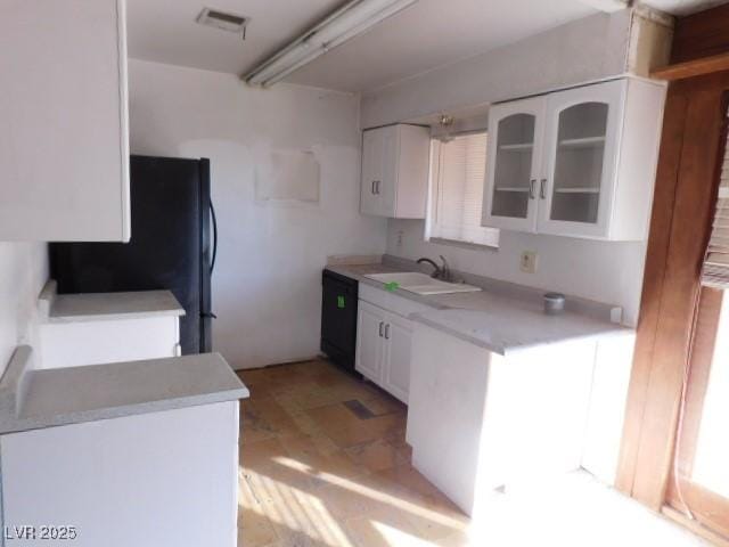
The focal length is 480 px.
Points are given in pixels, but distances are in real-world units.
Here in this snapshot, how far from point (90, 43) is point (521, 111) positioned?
2100 mm

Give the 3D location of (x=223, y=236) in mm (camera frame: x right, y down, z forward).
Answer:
(-1054, -277, 3629)

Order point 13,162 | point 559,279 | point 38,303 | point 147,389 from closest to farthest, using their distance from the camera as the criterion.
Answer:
point 13,162
point 147,389
point 38,303
point 559,279

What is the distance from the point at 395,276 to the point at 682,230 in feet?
6.38

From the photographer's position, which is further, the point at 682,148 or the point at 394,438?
the point at 394,438

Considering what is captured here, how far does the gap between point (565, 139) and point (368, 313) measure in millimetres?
1745

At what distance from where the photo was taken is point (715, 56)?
188cm

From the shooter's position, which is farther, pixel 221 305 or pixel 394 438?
pixel 221 305

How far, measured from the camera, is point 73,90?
3.14 ft

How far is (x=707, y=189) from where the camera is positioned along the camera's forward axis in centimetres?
202

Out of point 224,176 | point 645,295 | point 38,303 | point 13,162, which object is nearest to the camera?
point 13,162

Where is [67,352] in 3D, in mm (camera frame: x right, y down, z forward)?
(-1265, 338, 2064)

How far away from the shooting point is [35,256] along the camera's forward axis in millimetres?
1962

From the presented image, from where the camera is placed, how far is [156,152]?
336cm

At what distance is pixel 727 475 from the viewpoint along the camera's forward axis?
6.74ft

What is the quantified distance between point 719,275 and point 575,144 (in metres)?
0.83

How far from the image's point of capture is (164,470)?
1.19 meters

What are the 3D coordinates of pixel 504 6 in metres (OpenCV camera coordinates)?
(0.61, -1.18, 2.13)

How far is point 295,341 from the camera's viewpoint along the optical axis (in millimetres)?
4047

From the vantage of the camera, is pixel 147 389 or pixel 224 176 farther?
pixel 224 176

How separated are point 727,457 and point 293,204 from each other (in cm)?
308

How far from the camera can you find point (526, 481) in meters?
2.39

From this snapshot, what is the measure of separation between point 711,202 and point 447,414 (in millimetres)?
1447
